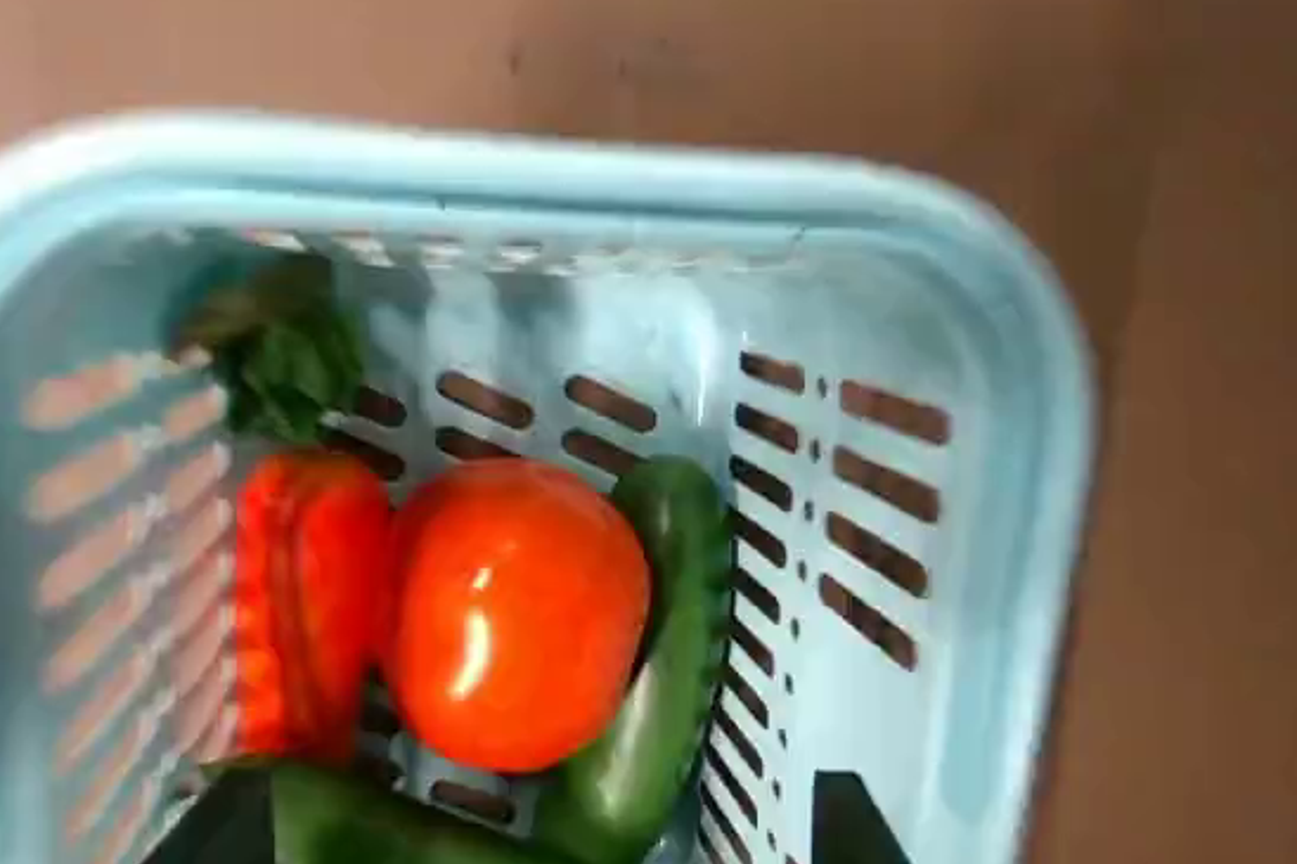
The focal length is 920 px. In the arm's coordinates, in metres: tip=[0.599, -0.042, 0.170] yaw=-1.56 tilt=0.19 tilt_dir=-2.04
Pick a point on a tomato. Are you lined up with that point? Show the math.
Tomato: pixel (519, 614)
Going straight down, the gripper lands at: (510, 600)
Error right in the image ~ 0.002 m
Error up in the image ~ -0.004 m
Image right, in the arm's axes = (cos(yaw), sin(yaw)) = (cos(-1.56), sin(-1.56)) = (0.011, -1.000)
Image up, in the arm's axes = (-sin(yaw), cos(yaw)) = (1.000, 0.011)
Move = error right * image right + error up * image up = 0.002 * (0.011, -1.000) + (-0.004) * (1.000, 0.011) = (-0.004, -0.002) m
Target = tip + move = (0.599, -0.042) + (-0.004, -0.002) = (0.595, -0.044) m
Distance to move = sqrt((-0.004)**2 + (-0.002)**2) = 0.004 m
Lined up (within 0.02 m)? 0.004 < 0.02, so yes
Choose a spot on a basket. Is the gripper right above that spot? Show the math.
Basket: pixel (976, 600)
Going straight down, the gripper lands at: (510, 600)
Error right in the image ~ 0.087 m
Error up in the image ~ 0.019 m
Image right, in the arm's axes = (cos(yaw), sin(yaw)) = (cos(-1.56), sin(-1.56)) = (0.011, -1.000)
Image up, in the arm's axes = (-sin(yaw), cos(yaw)) = (1.000, 0.011)
Move = error right * image right + error up * image up = 0.087 * (0.011, -1.000) + 0.019 * (1.000, 0.011) = (0.020, -0.087) m
Target = tip + move = (0.599, -0.042) + (0.020, -0.087) = (0.619, -0.129) m
Distance to move = sqrt(0.020**2 + (-0.087)**2) = 0.089 m
Lined up (within 0.02 m)? 0.089 >= 0.02, so no
